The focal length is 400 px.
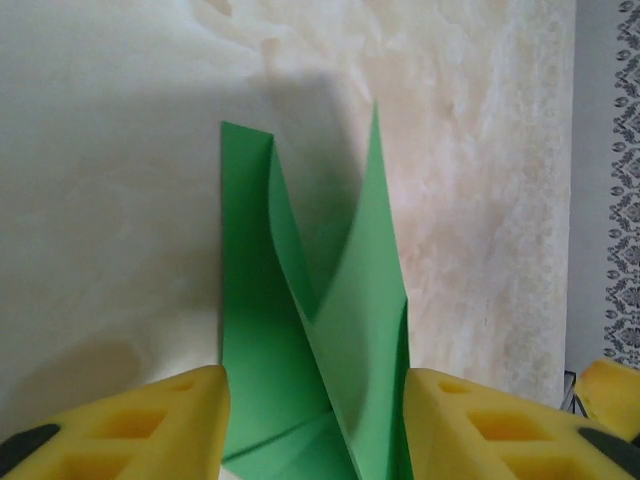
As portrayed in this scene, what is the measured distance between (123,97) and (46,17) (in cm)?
1.9

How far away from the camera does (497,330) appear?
12.06 inches

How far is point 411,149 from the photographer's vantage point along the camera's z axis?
7.46 inches

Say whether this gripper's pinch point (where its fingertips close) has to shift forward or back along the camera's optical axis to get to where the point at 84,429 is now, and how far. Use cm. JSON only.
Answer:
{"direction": "back", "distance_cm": 3.0}

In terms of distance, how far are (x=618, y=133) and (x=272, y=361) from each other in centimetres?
61.2

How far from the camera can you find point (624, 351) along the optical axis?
0.556 meters

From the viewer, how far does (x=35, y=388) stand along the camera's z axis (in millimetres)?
79

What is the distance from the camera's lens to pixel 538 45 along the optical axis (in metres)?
0.357

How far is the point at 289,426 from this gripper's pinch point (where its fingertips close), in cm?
5.1

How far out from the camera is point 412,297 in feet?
0.649

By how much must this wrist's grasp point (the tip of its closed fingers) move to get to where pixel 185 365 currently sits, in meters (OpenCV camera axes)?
(-0.035, -0.002, 0.011)

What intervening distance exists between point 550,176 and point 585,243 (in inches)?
8.40

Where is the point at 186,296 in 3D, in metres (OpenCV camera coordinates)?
(-0.034, 0.014, 0.104)

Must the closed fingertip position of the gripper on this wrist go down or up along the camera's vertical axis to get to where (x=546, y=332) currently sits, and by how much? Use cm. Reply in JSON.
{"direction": "down", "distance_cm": 6.7}

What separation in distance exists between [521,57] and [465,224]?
0.575ft

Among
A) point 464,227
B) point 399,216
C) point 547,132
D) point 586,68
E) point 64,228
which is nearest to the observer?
point 64,228

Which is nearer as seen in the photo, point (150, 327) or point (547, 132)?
point (150, 327)

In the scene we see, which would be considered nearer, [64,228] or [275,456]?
[64,228]

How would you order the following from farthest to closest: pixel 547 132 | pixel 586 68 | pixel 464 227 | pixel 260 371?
pixel 586 68, pixel 547 132, pixel 464 227, pixel 260 371

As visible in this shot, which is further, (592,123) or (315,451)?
(592,123)

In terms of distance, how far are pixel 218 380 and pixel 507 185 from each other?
289 mm

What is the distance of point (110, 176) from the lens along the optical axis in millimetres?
88

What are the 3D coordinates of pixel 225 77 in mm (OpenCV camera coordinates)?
(-25, -46, 109)

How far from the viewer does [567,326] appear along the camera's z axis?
59.4cm

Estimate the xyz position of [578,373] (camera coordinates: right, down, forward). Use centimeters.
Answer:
(40.7, 20.0, 59.7)

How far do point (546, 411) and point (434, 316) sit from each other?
0.493 feet

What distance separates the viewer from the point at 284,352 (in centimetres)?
13.1
